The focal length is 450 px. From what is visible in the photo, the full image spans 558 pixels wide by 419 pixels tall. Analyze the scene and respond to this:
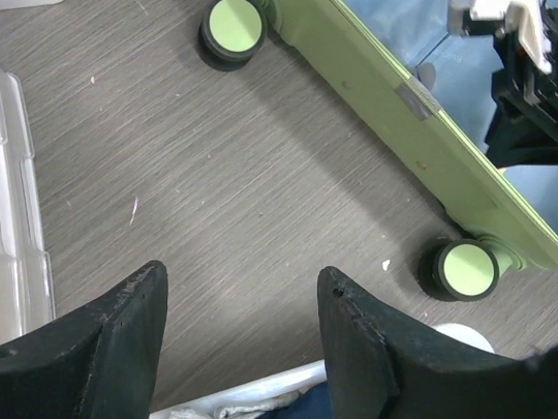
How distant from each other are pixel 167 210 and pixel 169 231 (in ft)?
0.061

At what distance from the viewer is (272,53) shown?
429mm

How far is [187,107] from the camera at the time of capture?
40.6 cm

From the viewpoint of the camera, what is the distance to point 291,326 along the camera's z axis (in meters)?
0.410

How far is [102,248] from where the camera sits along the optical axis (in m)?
0.378

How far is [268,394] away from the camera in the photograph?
29.3 centimetres

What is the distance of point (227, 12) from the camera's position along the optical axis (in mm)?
371

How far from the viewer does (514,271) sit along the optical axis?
1.531 ft

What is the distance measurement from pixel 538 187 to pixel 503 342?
160mm

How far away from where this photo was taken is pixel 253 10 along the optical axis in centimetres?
37.6

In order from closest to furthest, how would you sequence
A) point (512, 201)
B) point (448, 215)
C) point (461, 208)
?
point (512, 201), point (461, 208), point (448, 215)

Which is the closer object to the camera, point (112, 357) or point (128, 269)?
point (112, 357)

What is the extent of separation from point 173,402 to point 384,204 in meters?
0.268

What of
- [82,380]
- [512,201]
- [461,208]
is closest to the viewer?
[82,380]

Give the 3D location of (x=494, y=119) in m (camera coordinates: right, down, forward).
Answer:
(0.170, -0.071, 0.366)

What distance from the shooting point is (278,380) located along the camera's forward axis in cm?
29.8

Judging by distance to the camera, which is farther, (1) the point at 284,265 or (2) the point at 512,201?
(1) the point at 284,265

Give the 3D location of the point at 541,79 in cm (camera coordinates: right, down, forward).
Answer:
(16.9, -8.4, 30.0)

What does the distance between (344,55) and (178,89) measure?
153 millimetres

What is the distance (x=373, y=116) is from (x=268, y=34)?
0.426 feet

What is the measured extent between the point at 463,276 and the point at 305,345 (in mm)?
152

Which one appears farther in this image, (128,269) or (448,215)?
(448,215)

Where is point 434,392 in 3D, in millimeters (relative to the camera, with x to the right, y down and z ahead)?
(19, 23, 56)
